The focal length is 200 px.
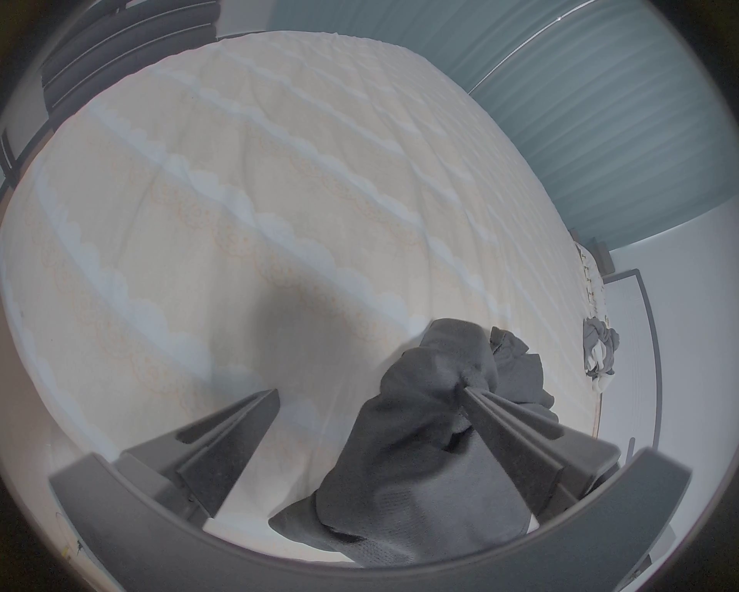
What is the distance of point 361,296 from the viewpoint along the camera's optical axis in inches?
4.66

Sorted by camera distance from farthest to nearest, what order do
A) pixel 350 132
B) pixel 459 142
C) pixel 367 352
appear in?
pixel 459 142 > pixel 350 132 > pixel 367 352

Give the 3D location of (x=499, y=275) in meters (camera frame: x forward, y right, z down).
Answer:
(0.205, 0.150, -0.024)

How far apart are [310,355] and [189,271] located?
74mm

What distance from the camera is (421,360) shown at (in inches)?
3.92

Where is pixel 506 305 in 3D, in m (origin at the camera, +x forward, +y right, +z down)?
(0.204, 0.159, 0.010)

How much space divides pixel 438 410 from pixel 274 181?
0.158 m

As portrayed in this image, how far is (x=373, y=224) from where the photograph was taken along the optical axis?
5.29 inches

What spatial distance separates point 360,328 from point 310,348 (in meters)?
0.031

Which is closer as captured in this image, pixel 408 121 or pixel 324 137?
pixel 324 137

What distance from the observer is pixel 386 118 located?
184 mm

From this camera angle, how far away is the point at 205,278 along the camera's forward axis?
80mm

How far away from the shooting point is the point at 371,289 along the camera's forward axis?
122 mm

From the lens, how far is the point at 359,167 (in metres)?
0.142

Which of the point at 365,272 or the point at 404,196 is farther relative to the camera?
the point at 404,196

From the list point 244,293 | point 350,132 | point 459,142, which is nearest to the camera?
point 244,293

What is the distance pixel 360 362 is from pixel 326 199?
0.341 ft

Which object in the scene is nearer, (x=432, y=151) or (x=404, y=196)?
(x=404, y=196)

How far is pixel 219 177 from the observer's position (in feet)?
0.296

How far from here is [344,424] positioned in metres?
0.098

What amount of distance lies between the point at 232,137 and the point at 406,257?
151mm

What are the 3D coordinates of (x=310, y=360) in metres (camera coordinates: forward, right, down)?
(0.097, -0.030, 0.033)

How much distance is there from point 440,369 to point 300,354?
0.232 feet
